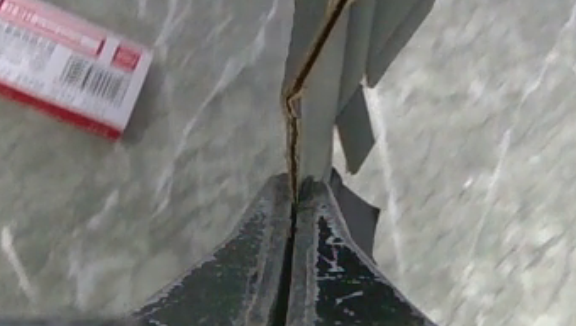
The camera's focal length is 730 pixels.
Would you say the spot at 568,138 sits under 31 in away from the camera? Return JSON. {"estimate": true}
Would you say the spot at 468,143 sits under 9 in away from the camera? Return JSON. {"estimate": false}
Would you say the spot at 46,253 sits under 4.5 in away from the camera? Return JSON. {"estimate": false}
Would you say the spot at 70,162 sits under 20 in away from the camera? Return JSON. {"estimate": true}
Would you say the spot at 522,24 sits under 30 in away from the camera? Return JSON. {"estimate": true}
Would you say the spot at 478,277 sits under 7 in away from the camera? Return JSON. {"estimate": false}
